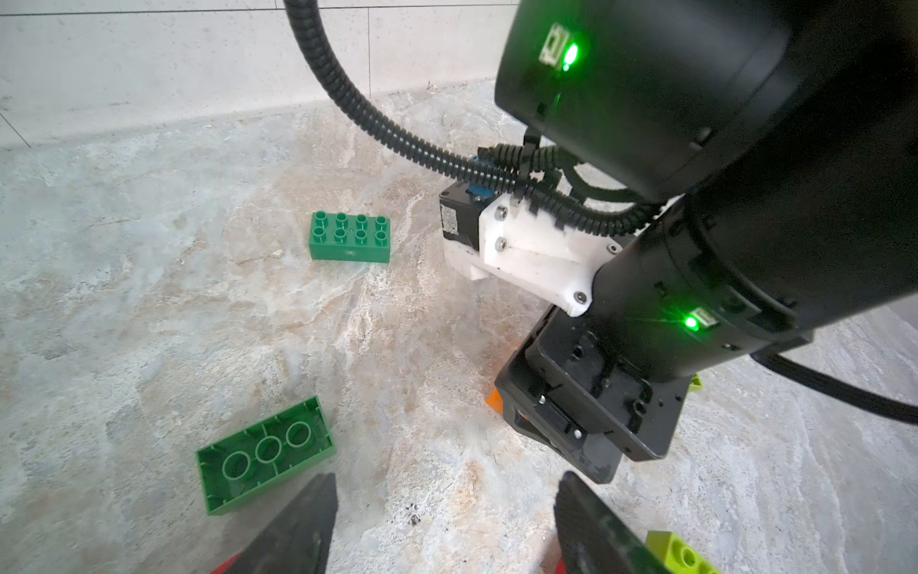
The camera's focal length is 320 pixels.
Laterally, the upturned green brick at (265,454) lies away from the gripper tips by 4 in left.
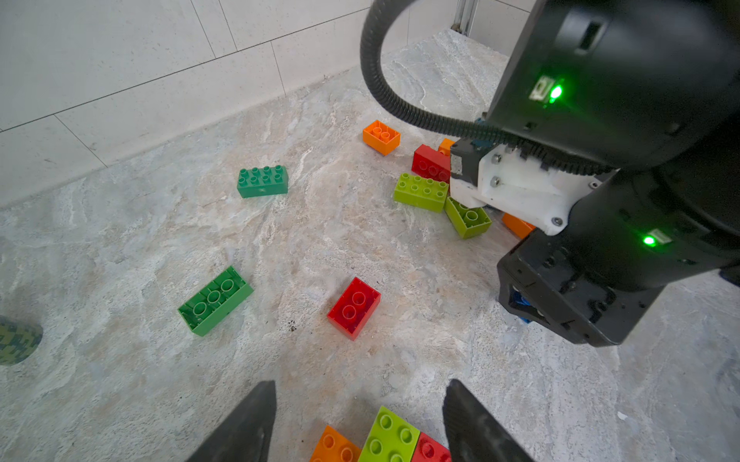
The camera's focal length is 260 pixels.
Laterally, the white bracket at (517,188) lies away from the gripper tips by 4 in right.
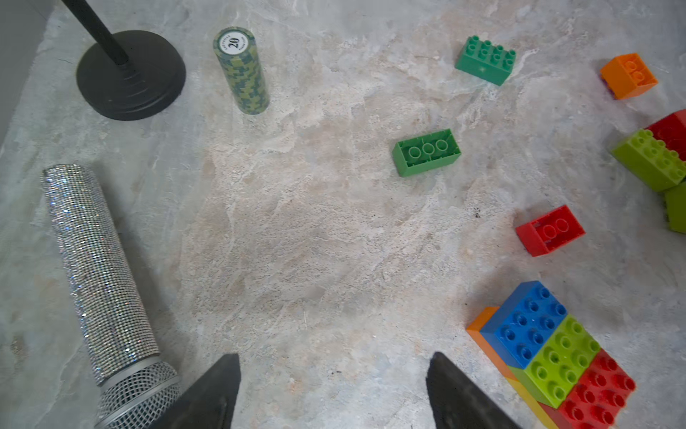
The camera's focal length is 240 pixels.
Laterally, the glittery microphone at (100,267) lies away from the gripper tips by 7 in left.
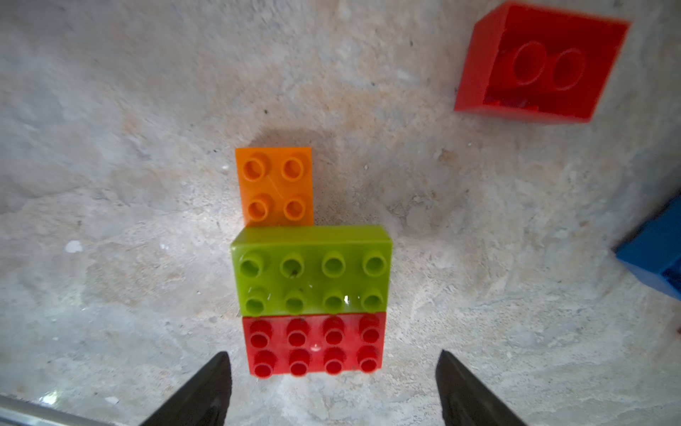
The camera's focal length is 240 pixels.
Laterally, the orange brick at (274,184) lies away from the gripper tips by 1 in left.
